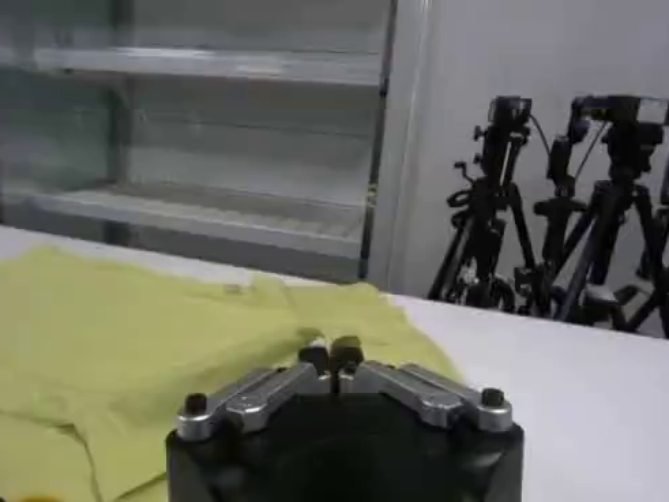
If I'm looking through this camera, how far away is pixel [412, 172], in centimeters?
About 144.6 cm
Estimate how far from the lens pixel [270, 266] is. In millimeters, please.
About 1438 mm
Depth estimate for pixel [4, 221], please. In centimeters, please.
About 112.3 cm
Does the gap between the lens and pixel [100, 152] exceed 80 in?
No
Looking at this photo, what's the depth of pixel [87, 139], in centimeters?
About 135.6 cm
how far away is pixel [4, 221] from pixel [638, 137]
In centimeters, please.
About 149.7 cm
